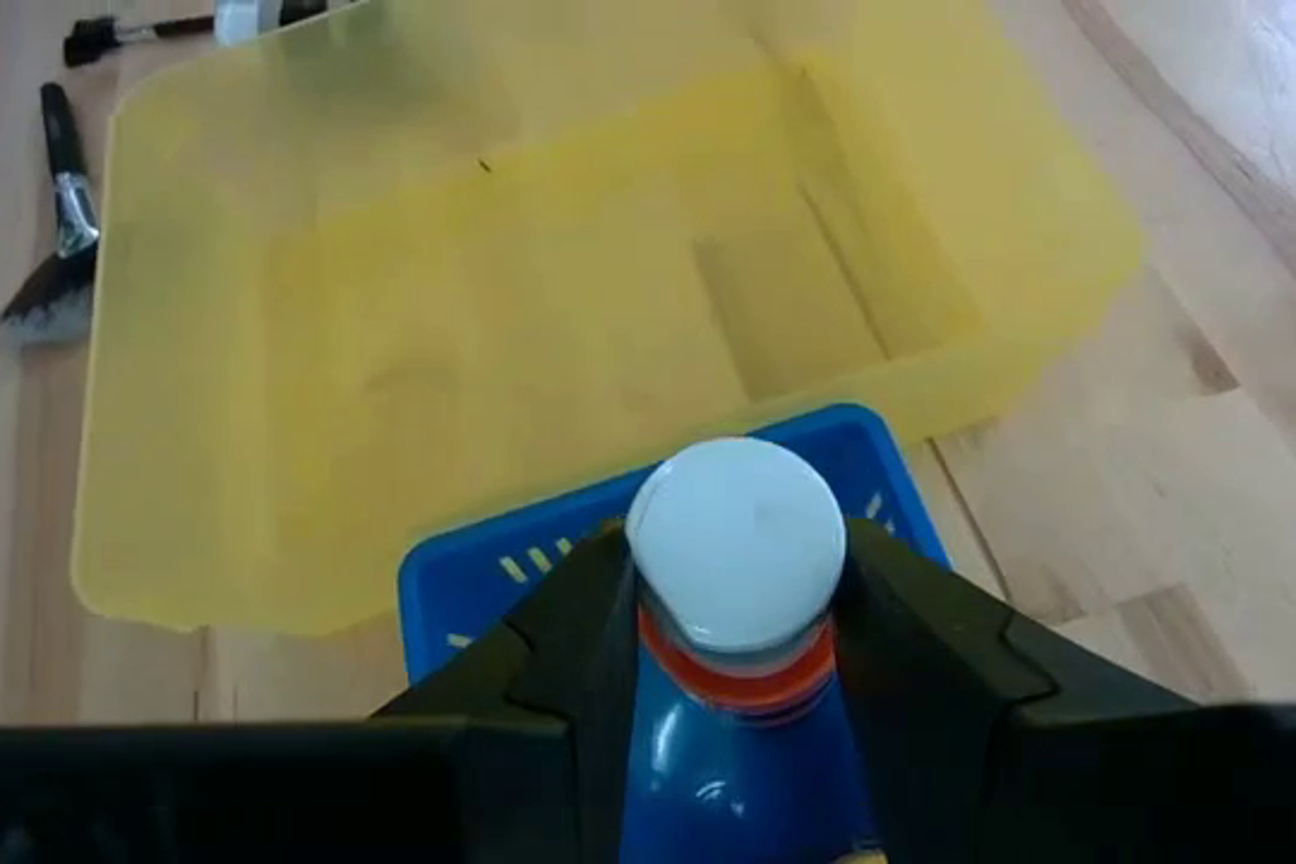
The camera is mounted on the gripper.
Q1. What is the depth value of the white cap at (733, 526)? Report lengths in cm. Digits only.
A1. 9.7

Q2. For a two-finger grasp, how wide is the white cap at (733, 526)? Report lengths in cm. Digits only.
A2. 2.4

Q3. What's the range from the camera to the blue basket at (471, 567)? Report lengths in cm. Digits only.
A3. 18.1

